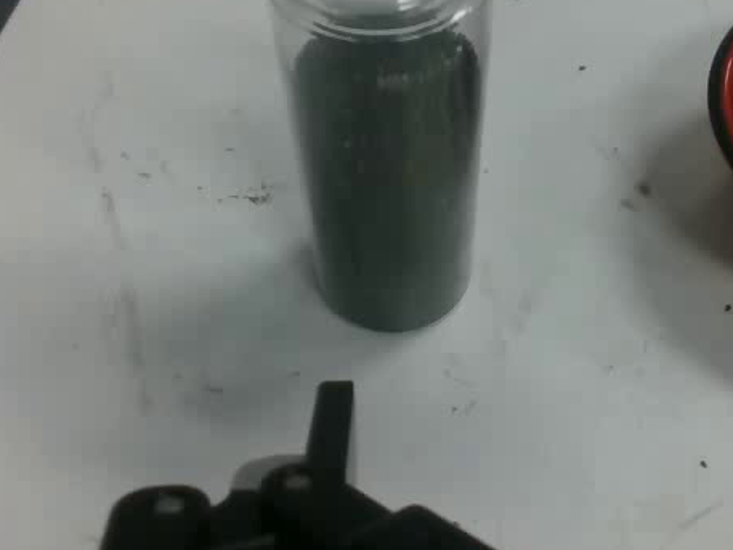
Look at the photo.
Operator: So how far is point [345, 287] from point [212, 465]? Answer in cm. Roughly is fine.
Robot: 8 centimeters
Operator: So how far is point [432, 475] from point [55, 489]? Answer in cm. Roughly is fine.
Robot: 14 centimeters
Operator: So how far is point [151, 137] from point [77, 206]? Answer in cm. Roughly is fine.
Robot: 5 centimeters
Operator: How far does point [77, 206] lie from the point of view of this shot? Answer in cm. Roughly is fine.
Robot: 43 centimeters
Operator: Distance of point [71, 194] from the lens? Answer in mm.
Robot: 428 millimeters
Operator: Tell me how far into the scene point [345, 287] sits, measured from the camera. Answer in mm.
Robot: 363 millimeters
